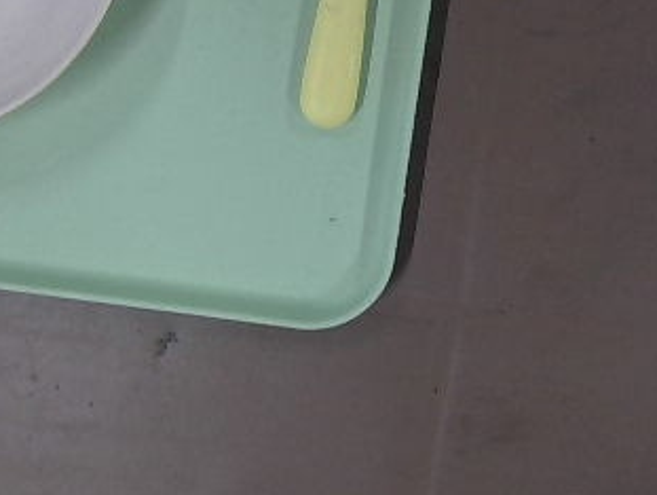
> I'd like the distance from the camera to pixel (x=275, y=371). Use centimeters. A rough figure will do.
approx. 42 cm
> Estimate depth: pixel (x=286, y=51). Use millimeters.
approx. 392 mm
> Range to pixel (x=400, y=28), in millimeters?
approx. 385 mm
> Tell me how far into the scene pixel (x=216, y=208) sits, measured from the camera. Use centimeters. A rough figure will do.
approx. 41 cm
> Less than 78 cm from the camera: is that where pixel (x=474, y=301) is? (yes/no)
yes
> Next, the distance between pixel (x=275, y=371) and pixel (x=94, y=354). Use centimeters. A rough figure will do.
approx. 8 cm
